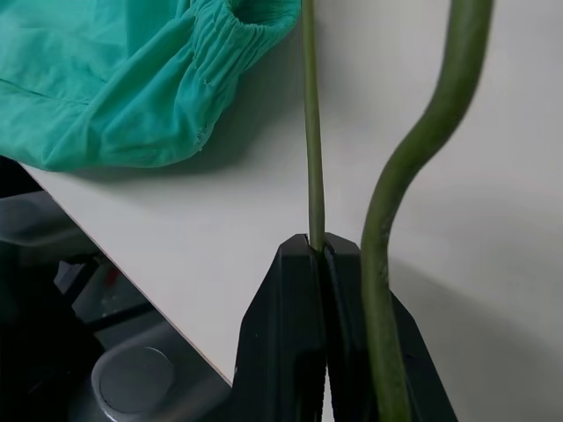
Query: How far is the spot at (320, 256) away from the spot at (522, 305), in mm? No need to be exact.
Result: 74
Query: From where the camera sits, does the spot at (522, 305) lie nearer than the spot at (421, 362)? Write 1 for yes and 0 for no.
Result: 0
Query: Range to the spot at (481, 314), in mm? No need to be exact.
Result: 109
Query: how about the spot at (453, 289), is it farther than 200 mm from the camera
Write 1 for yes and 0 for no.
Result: 0
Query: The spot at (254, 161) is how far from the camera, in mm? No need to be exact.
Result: 145
